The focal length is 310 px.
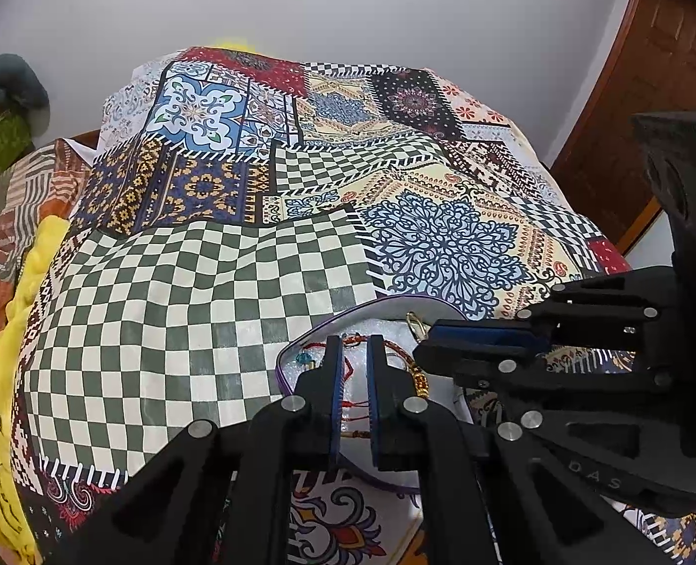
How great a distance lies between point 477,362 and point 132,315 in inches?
7.18

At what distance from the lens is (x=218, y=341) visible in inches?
6.25

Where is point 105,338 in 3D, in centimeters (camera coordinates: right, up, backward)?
(-14.1, -3.4, -13.3)

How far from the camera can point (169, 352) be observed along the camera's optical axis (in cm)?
14.7

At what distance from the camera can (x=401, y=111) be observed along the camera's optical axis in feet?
1.68

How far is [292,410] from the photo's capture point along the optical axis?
77 millimetres

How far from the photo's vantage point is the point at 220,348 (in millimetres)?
157

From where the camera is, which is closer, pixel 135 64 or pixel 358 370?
pixel 358 370

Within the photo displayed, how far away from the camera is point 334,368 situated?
9.8 centimetres

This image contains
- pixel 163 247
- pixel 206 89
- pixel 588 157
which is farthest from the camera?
pixel 588 157

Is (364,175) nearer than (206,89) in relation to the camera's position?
Yes

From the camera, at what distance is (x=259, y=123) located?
1.104ft

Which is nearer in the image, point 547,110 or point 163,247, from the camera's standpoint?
point 163,247

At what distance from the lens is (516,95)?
4.190ft

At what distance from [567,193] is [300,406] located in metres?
2.17

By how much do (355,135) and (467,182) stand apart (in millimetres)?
208

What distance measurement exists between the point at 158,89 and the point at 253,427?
0.43m

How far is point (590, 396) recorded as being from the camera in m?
0.07

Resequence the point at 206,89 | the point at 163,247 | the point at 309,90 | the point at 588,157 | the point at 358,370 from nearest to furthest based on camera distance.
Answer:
the point at 358,370 → the point at 163,247 → the point at 206,89 → the point at 309,90 → the point at 588,157

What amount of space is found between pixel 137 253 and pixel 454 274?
0.23 m

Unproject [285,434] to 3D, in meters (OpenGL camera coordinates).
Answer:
(-0.016, -0.038, -0.069)

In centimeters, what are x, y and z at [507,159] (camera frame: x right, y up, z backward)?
(29.2, 22.4, -47.2)

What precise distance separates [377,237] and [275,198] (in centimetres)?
12.3
